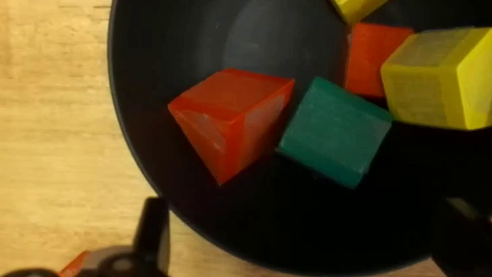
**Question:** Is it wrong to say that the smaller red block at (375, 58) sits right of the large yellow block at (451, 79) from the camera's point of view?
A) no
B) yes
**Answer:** B

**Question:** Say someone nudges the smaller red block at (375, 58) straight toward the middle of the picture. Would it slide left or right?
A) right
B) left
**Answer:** B

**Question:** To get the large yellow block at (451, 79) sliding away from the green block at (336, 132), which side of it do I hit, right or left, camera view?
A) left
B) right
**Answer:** A

